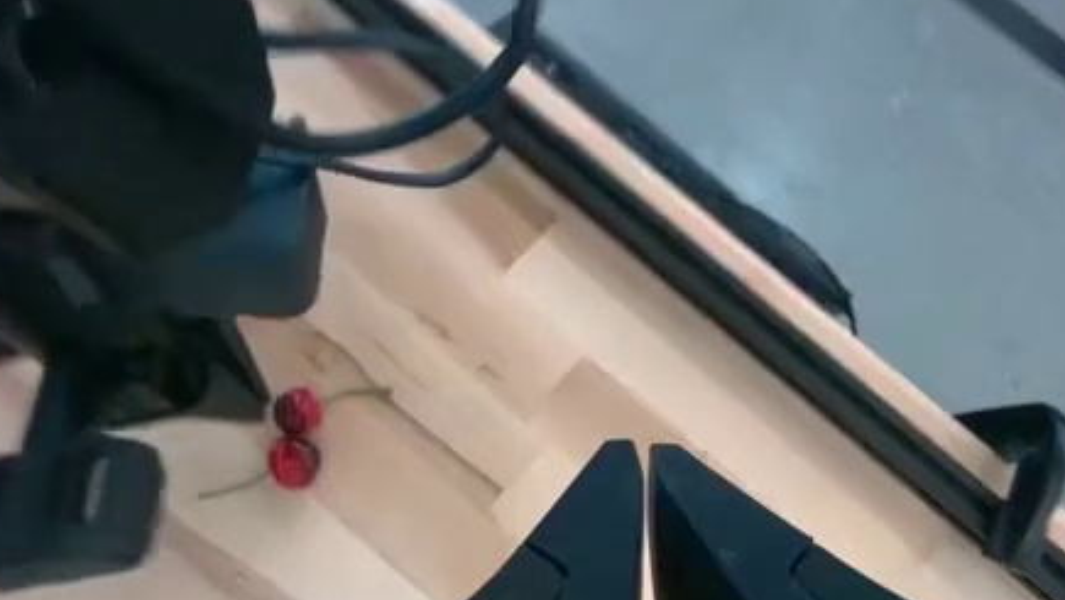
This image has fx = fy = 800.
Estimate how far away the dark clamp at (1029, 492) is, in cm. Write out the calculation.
Physical size: about 7.5 cm
Edges: (1011, 405), (1042, 556)
Size in the image = sqrt((1042 - 1011)^2 + (556 - 405)^2) = 154 px
Depth = focal length * physical size / size in the image = 800 * 7.5 / 154 = 39.0 cm
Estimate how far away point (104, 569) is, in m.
0.216
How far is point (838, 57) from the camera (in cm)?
142.0
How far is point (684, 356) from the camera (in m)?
0.390
